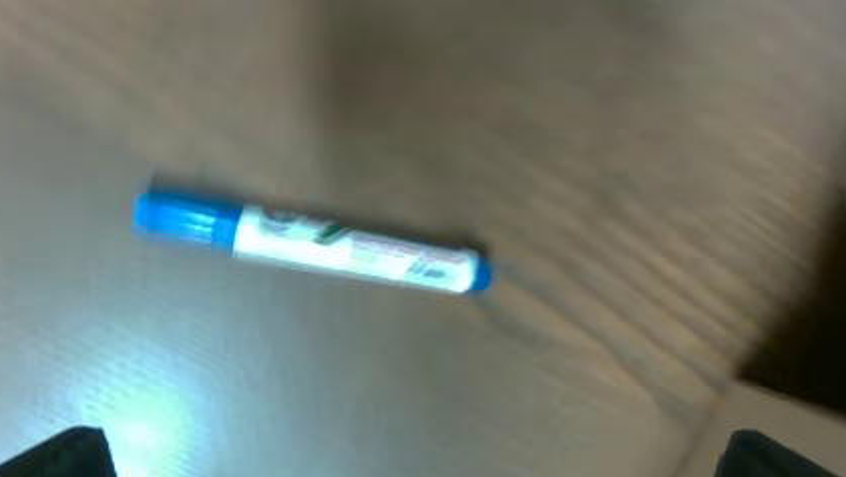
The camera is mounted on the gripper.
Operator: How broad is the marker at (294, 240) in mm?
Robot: 21
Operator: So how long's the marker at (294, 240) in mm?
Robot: 140
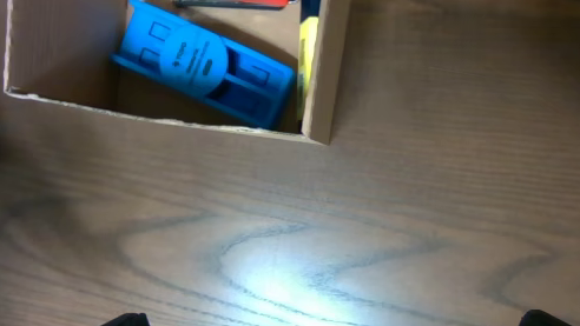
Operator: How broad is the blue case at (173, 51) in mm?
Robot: 49
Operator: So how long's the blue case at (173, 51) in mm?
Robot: 144
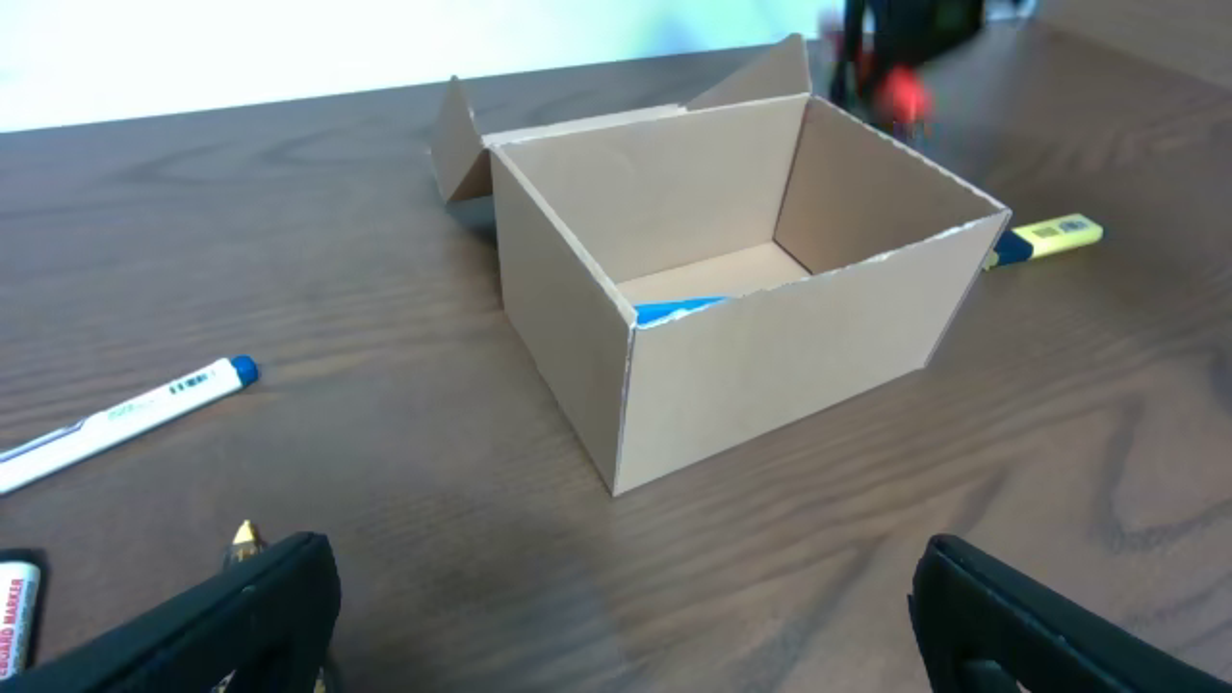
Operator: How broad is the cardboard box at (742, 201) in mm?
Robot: 214
